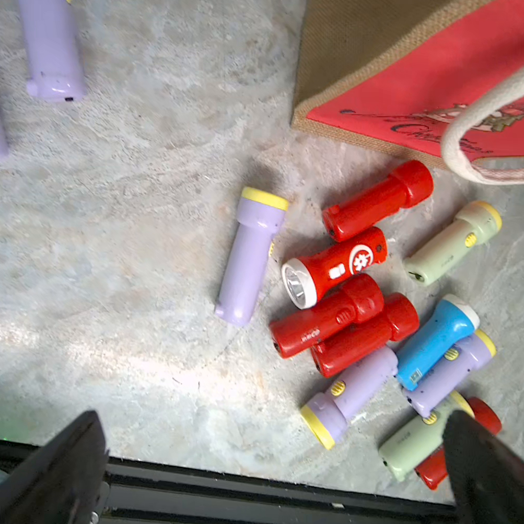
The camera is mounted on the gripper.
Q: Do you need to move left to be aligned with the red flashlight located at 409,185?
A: No.
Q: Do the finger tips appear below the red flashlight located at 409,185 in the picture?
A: Yes.
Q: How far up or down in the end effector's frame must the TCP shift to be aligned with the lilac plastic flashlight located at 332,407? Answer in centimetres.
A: down 24.2
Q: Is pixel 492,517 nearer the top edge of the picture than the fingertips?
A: No.
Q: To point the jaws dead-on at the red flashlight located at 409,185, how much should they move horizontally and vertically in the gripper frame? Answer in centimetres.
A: right 15.0 / down 5.0
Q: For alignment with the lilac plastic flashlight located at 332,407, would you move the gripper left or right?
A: right
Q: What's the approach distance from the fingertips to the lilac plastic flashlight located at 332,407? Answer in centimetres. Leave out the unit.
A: 18.7
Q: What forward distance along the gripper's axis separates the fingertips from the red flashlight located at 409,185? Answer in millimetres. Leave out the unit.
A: 296
